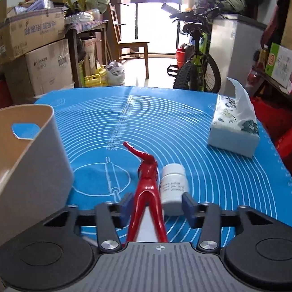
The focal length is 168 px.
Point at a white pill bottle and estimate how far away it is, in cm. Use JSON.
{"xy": [173, 186], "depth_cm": 20.2}
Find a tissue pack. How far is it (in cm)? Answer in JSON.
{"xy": [234, 129], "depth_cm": 26.7}
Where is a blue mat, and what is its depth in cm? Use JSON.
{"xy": [184, 116], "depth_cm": 37.6}
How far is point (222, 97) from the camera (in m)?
0.34
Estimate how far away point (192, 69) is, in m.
0.61
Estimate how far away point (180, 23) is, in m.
2.24
